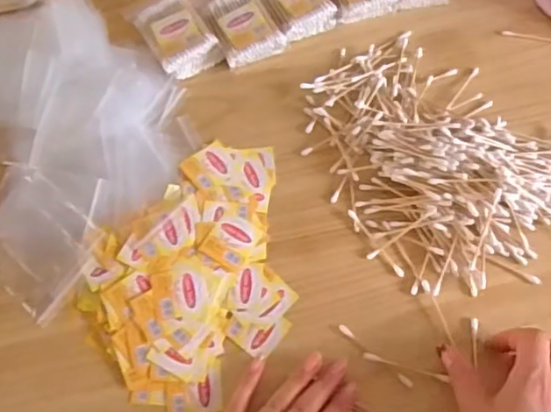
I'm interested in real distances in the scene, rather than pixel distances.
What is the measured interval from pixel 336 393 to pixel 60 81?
37.0cm

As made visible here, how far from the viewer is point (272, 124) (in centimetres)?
57.5

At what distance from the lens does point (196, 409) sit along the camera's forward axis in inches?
19.04

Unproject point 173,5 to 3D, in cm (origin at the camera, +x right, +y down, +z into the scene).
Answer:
(-9.8, -19.3, 57.6)

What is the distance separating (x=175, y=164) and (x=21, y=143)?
0.140 meters

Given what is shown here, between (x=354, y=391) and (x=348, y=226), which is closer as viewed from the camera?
(x=354, y=391)

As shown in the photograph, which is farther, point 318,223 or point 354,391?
point 318,223

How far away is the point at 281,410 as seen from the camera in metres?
0.461

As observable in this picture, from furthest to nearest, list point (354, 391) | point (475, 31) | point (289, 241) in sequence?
1. point (475, 31)
2. point (289, 241)
3. point (354, 391)

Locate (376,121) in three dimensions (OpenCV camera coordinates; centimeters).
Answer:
(9.2, -7.7, 54.0)

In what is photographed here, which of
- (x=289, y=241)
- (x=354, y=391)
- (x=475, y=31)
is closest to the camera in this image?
(x=354, y=391)

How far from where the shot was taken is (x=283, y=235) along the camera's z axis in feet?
1.729

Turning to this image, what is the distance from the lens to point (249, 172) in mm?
549

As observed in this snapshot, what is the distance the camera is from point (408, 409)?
1.542ft

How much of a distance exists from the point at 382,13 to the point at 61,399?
0.451 m

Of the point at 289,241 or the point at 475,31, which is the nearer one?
the point at 289,241

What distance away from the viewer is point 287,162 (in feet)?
1.812

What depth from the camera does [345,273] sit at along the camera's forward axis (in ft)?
1.680

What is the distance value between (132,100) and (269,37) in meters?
0.139

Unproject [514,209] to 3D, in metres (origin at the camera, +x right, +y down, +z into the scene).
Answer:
(0.196, 0.003, 0.490)

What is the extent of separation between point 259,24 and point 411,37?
0.153 meters

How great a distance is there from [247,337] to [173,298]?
0.068m

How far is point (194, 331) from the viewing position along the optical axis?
1.632ft
